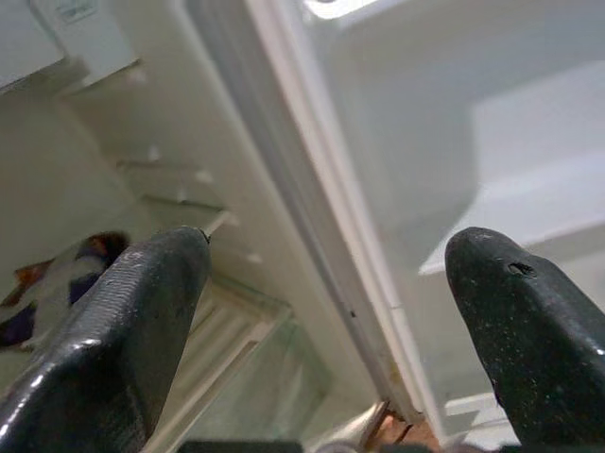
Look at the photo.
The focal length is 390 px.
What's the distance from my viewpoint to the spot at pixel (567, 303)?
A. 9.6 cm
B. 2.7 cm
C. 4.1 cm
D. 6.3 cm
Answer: D
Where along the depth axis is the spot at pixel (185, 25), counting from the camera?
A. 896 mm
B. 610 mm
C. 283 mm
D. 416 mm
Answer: C
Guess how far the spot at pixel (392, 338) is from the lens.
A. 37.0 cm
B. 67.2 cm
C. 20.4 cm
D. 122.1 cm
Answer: A
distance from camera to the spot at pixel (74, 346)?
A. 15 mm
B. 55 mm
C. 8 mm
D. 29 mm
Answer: B
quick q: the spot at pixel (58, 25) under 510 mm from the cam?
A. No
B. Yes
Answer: B
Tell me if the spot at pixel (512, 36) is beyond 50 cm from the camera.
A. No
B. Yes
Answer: A
